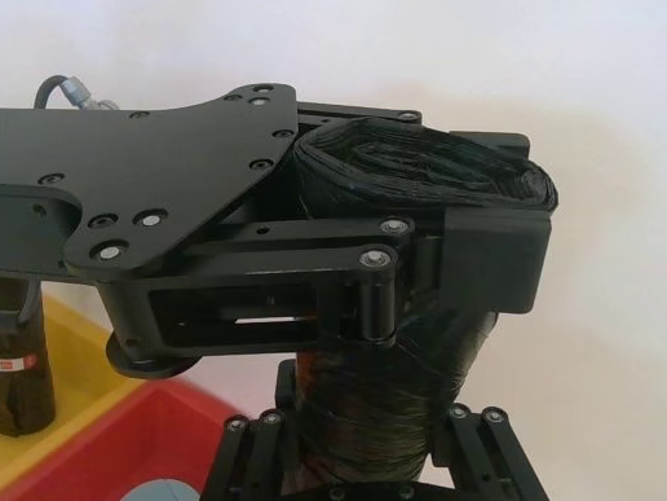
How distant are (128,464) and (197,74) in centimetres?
26.9

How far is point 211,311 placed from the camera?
8.8 centimetres

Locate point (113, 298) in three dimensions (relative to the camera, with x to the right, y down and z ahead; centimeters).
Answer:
(-3.5, 0.8, 8.2)

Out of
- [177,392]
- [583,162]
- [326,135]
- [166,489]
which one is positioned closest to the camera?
[326,135]

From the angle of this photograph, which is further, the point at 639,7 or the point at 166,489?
the point at 166,489

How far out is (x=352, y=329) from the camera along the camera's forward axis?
0.330 feet

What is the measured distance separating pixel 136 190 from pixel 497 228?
6.8 cm

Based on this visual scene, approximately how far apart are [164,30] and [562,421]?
29.0cm

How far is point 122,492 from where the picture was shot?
350 mm

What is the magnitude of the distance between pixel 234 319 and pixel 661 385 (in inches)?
8.17

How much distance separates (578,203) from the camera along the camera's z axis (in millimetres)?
207

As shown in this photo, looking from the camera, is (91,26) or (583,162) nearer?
(583,162)

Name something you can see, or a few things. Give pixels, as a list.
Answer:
- garbage bag [402,342]

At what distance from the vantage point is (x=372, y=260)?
0.09 metres

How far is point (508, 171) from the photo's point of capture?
0.12 metres

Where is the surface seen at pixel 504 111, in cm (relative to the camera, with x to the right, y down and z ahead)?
(7.0, -5.7, 20.9)

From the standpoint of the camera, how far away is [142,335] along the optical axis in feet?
0.28

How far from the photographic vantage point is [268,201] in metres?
0.10
